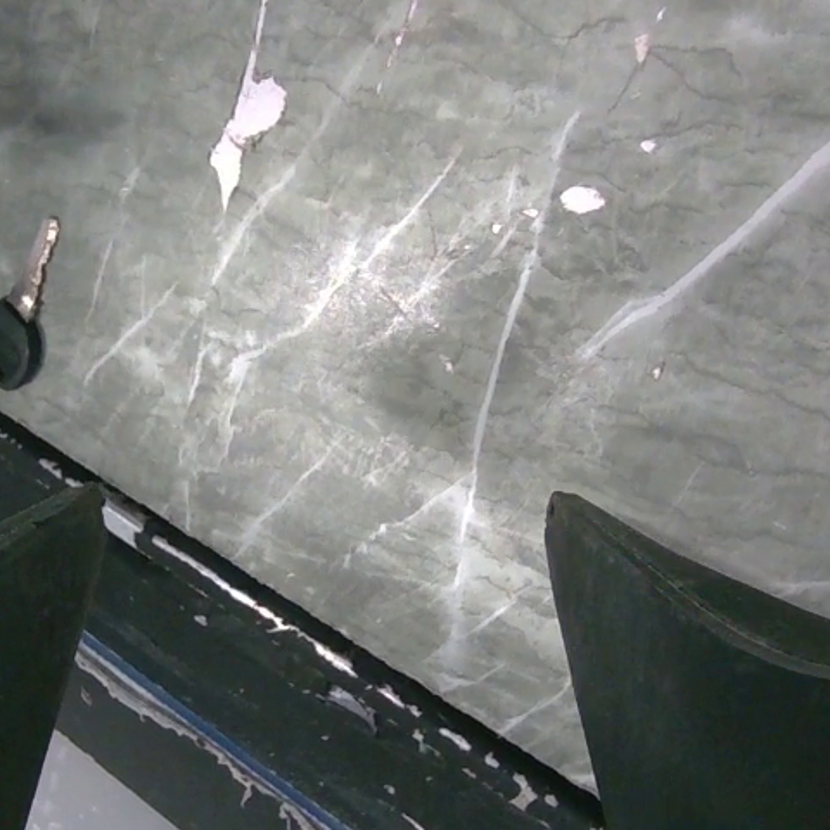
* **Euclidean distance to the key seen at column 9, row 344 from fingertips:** 147 mm.
